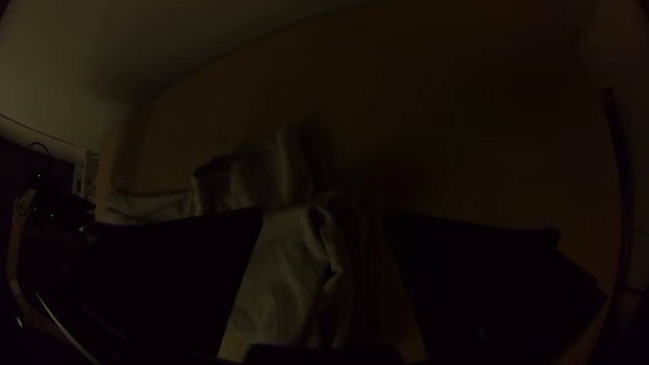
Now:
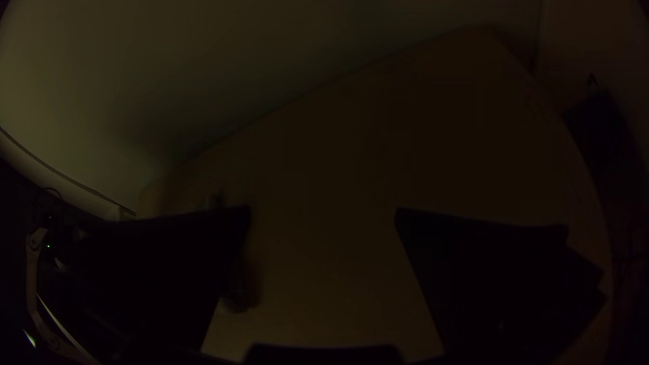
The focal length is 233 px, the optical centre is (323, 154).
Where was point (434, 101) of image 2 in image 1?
[485, 70]
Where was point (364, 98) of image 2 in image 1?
[383, 40]
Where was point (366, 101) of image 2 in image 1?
[386, 46]
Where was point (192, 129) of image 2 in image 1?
[148, 65]
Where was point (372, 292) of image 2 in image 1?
[362, 325]
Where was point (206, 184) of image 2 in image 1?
[161, 135]
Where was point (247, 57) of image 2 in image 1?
out of view
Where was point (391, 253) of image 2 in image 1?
[397, 283]
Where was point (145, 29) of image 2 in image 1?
out of view
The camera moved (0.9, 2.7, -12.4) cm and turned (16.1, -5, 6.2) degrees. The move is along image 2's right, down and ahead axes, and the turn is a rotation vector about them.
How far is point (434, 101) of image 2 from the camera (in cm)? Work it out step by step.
Match in image 1: (485, 70)
Lens distortion: too large to triangulate
Depth by eye ≈ 31.2 cm
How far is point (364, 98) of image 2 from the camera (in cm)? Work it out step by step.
Match in image 1: (383, 40)
Lens distortion: too large to triangulate
Depth by eye ≈ 37.7 cm
